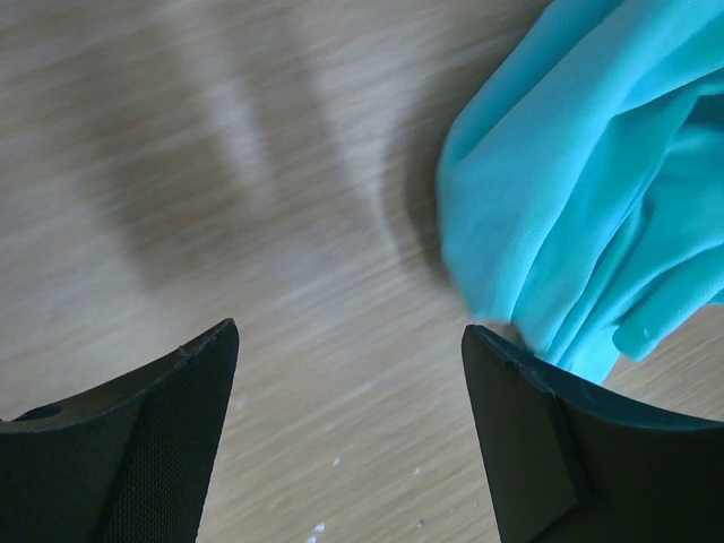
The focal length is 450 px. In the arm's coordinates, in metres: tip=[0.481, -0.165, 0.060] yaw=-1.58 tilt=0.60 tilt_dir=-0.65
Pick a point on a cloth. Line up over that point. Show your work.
Cloth: pixel (594, 112)
Where the gripper would land: (313, 278)
Offset right in the image ≈ 0.086 m
Offset up in the image ≈ 0.068 m
Image right, in the arm's axes = (cos(yaw), sin(yaw)) = (cos(-1.58), sin(-1.58)) = (-0.009, -1.000)
Image up, in the arm's axes = (-sin(yaw), cos(yaw)) = (1.000, -0.009)
Move = offset right × image right + offset up × image up = 0.086 × (-0.009, -1.000) + 0.068 × (1.000, -0.009) = (0.067, -0.087) m
New position = tip + move = (0.481, -0.165) + (0.067, -0.087) = (0.548, -0.252) m
Length of the move = √(0.067² + (-0.087)²) = 0.110 m
Already lined up (within 0.02 m)? 0.110 ≥ 0.02, so no
